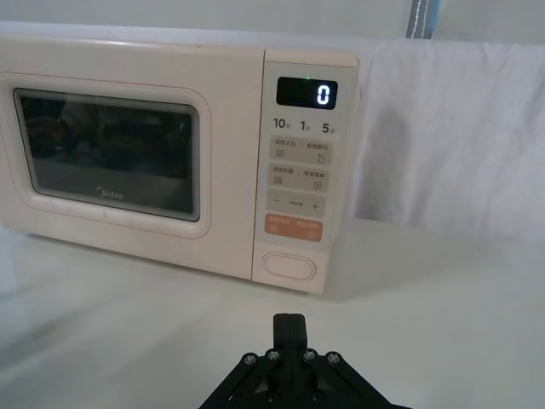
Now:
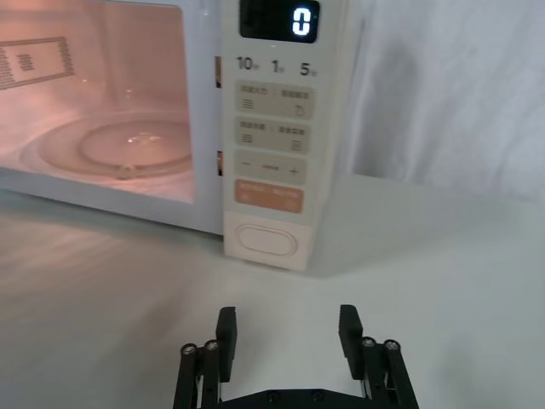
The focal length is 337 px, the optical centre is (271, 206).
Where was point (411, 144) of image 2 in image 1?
[406, 192]
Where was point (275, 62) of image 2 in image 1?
[303, 123]
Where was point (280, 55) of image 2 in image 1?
[307, 118]
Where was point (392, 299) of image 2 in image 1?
[399, 319]
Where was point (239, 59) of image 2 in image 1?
[275, 120]
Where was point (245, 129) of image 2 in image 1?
[277, 173]
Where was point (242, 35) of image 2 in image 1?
[278, 103]
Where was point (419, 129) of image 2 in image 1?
[412, 179]
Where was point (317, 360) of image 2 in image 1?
hidden
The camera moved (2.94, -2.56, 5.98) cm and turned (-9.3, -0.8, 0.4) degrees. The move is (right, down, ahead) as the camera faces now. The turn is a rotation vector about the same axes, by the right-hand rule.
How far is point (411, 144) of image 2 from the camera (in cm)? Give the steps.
In image 1: (406, 192)
Lens distortion: small
Without the rotation = (406, 192) rotated by (9.3, 0.8, -0.4) degrees = (414, 135)
Parallax in y = 135 - 144 = -9 px, too small to triangulate
Depth by eye ≈ 57.5 cm
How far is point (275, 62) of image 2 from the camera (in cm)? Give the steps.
In image 1: (303, 123)
Lens distortion: small
Without the rotation = (303, 123) rotated by (9.3, 0.8, -0.4) degrees = (309, 62)
Parallax in x = 309 - 275 = 34 px
Pixels from centre = 309 - 271 = 38 px
Depth = (focal length × move right - pixels from centre × move ahead) / parallax = (337 × 2.94 - 38 × 5.98) / 34 = (990.78 - 227.24) / 34 = 763.54 / 34 = 22.5 cm
